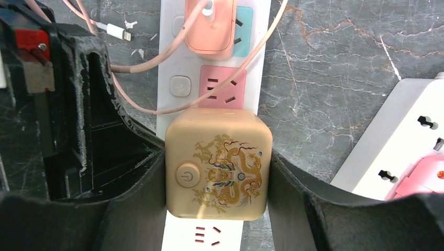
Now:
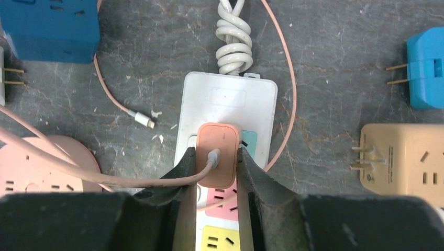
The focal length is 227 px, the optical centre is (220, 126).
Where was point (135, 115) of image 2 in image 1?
[107, 28]
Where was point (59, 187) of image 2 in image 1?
hidden
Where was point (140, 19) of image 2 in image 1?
out of view
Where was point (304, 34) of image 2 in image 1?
out of view
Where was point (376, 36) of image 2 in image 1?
out of view
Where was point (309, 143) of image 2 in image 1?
[307, 37]
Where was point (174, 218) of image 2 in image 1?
on the gripper
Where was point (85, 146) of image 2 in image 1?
hidden
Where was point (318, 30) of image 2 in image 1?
out of view
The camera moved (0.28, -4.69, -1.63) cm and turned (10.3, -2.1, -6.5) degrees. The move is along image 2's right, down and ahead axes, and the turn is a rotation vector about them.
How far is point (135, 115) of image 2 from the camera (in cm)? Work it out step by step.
Match in image 1: (107, 28)
Lens distortion: small
With the camera's turn undone = (107, 28) rotated by (-10.3, 2.1, 6.5) degrees = (132, 64)
Shift in y = 64 - 115 = -51 px
Pixels from centre = 64 - 126 = -62 px
Depth = (focal length · move down - pixels from centre · move ahead) / shift = (227 · (-4.69) - (-62) · (-1.63)) / (-51) = (-1064.63 - 101.06) / (-51) = -1165.69 / (-51) = 22.9 cm
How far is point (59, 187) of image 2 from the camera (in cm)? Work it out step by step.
Match in image 1: hidden, so can't triangulate
Depth ≈ 20.3 cm
